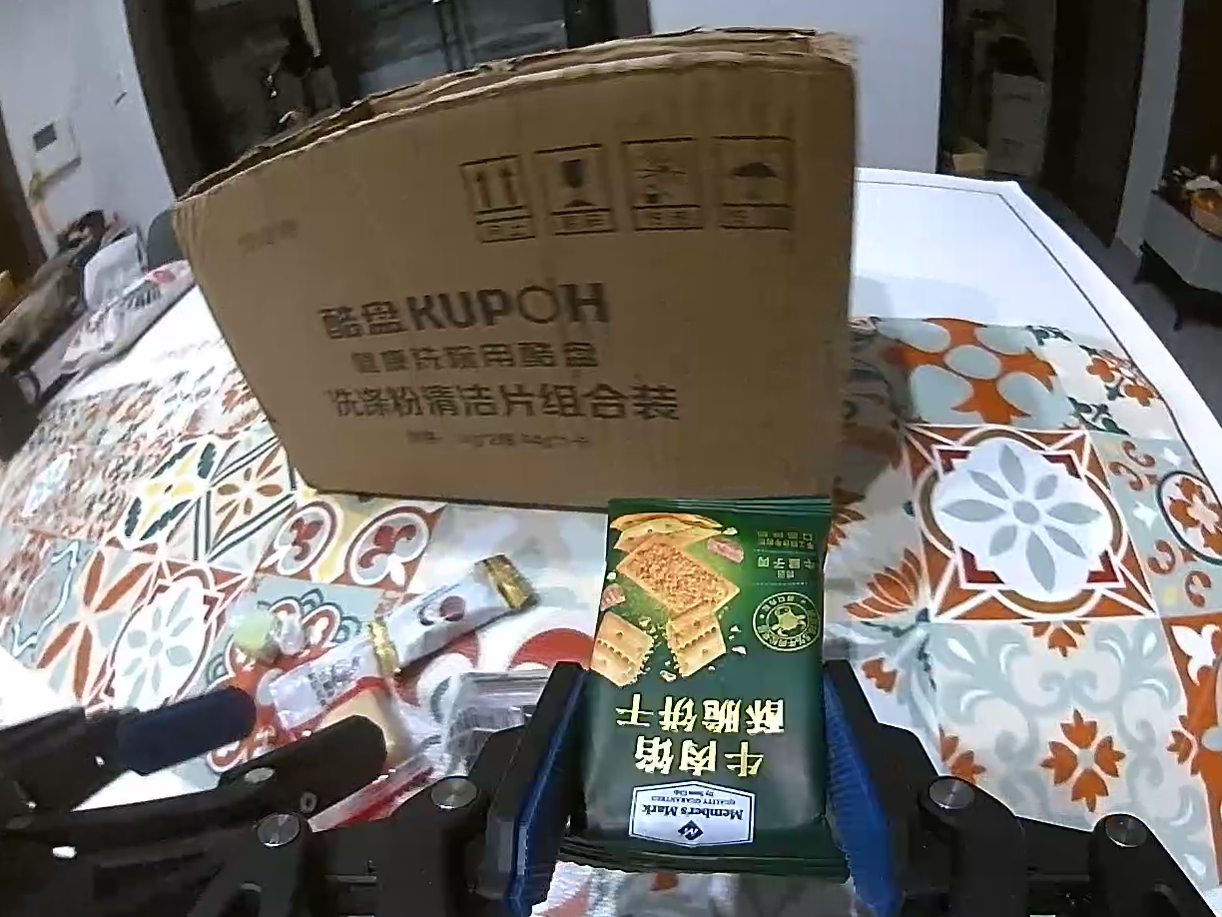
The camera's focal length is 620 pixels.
### Moving the green cracker packet @ (700, 717) so it sits at the cardboard box @ (567, 280): farther from the camera, or closer to the camera?
Farther

### Fingers open to 0.031m. Is the green cracker packet @ (700, 717) too wide for them? Write 1 for yes and 0 for no.
1

### Considering only the vertical axis of the image, is the cardboard box @ (567, 280) down or up from the green cracker packet @ (700, 717)?
Up

